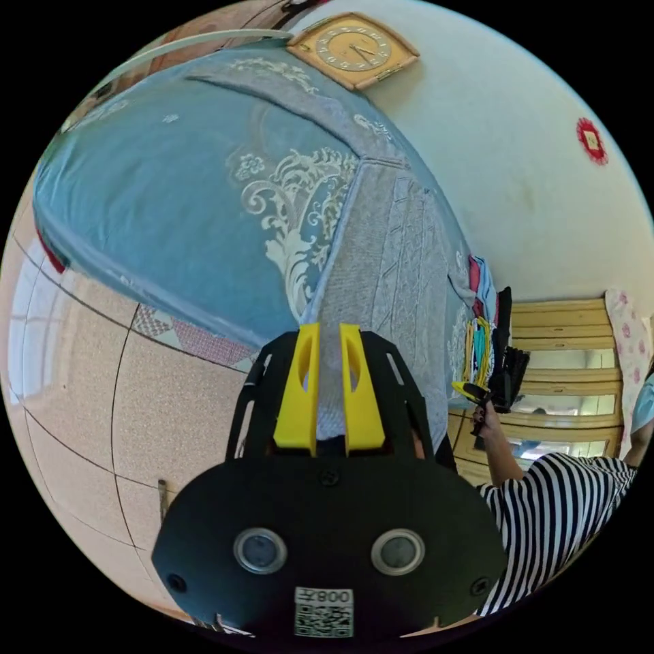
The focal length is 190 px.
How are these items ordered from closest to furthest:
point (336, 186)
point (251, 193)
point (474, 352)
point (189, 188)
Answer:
1. point (189, 188)
2. point (251, 193)
3. point (336, 186)
4. point (474, 352)

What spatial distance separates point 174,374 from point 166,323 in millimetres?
155

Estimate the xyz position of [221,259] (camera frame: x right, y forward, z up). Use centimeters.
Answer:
(-10.1, 15.6, 6.9)

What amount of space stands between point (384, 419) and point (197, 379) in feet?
2.04

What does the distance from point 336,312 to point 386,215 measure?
244mm

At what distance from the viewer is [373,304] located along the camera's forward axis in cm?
28.4

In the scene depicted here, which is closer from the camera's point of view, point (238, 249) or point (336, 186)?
point (238, 249)

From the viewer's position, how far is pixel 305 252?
21.3cm

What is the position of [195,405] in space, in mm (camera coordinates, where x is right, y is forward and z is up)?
(-425, 495, -231)

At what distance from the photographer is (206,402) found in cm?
51.7

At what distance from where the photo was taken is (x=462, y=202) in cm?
64.0

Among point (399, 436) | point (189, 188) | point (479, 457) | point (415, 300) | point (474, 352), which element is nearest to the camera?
point (399, 436)

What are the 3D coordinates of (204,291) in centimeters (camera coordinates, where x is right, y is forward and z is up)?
(-11.7, 15.3, 3.8)

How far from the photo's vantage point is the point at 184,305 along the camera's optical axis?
0.485ft

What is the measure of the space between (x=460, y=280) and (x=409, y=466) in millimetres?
857

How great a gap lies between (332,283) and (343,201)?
0.15 m

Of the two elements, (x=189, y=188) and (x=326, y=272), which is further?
(x=326, y=272)

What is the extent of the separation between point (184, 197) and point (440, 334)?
0.56m

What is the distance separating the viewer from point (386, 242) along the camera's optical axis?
0.32 m

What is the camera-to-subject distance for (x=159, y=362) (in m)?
0.43

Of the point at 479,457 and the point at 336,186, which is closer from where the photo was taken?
the point at 336,186

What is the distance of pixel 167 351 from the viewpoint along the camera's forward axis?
0.44 metres

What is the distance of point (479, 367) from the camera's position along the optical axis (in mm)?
618
